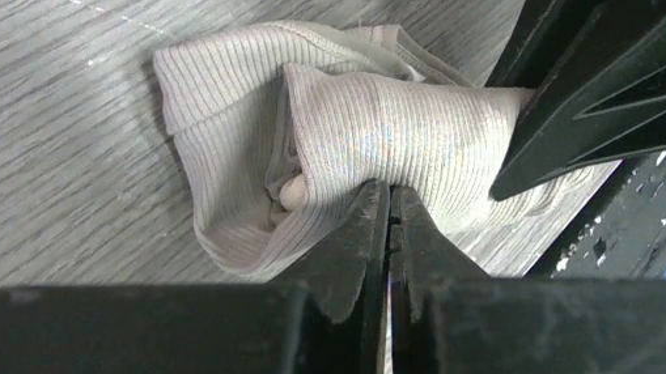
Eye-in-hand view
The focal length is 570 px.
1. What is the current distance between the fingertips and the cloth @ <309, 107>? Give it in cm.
roughly 3.1cm
